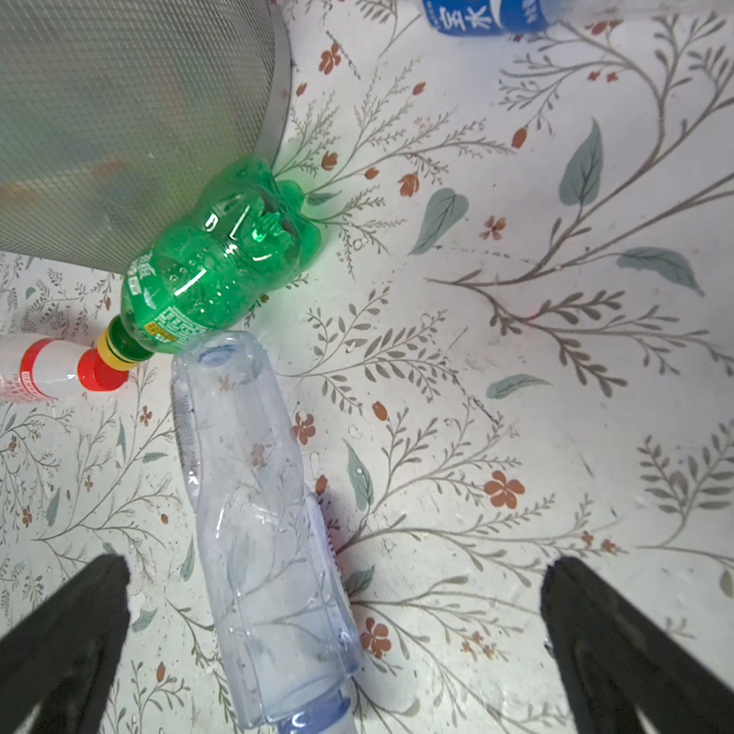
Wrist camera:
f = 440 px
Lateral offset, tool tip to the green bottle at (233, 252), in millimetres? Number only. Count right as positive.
-54

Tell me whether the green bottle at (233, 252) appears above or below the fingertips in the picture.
above

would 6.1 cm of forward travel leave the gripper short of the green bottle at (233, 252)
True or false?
true

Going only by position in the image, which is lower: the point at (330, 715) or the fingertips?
the point at (330, 715)

